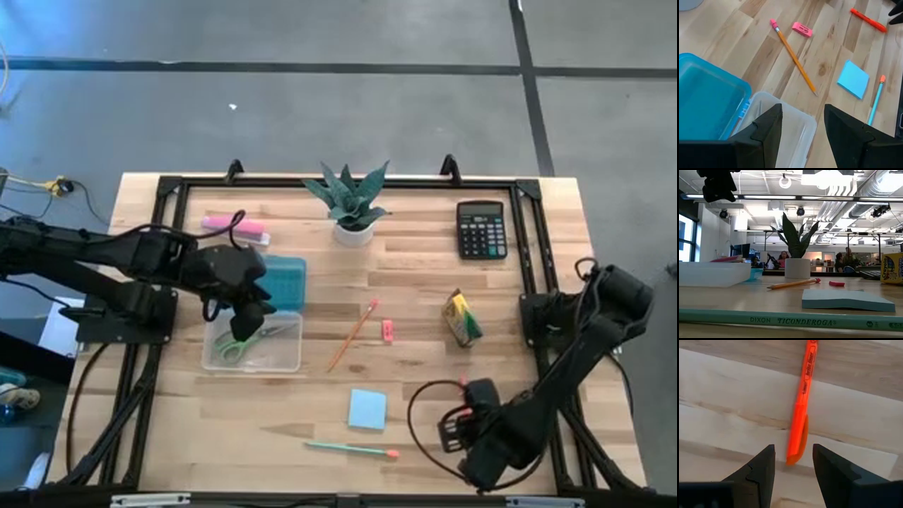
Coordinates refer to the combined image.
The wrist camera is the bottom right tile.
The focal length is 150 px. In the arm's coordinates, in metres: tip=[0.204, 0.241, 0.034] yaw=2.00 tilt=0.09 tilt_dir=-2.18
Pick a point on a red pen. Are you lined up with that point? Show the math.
Red pen: at (800, 405)
Spot straight below the gripper: (794, 432)
Gap right in the image ≈ 0.005 m
Gap up in the image ≈ 0.025 m
Image right, in the arm's axes = (cos(yaw), sin(yaw)) = (cos(2.00), sin(2.00)) = (-0.416, 0.909)
Image up, in the arm's axes = (-sin(yaw), cos(yaw)) = (-0.909, -0.416)
Move = gap right * image right + gap up * image up = 0.005 * (-0.416, 0.909) + 0.025 * (-0.909, -0.416) = (-0.025, -0.006) m
New position = tip + move = (0.204, 0.241) + (-0.025, -0.006) = (0.179, 0.235) m
Distance to move = sqrt((-0.025)^2 + (-0.006)^2) = 0.026 m
Lined up (within 0.02 m)? 0.026 >= 0.02, so no
